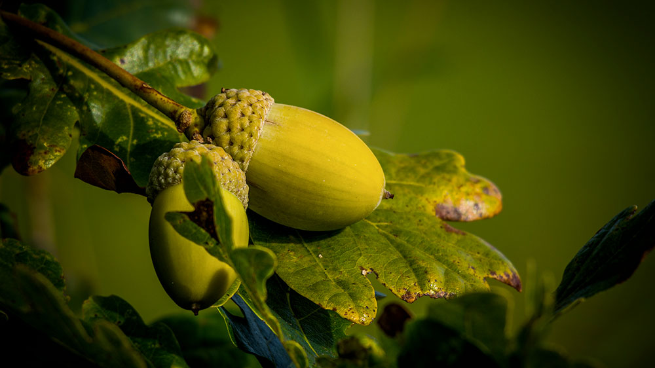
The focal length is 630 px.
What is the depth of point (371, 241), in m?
0.100
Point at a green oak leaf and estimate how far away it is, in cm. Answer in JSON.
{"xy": [392, 243], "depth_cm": 10.1}
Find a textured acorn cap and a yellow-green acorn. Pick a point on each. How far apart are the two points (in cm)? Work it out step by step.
Textured acorn cap: at (195, 152), depth ≈ 9.1 cm
Yellow-green acorn: at (295, 160), depth ≈ 9.2 cm
Offset in the image plane ≈ 1.4 cm
Depth offset = 9.2 - 9.1 = 0.1 cm
Total distance = √(offset in the image plane² + depth offset²) = √(1.4² + 0.1²) = 1.4 cm
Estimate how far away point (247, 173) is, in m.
0.095
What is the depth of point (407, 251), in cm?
10.0
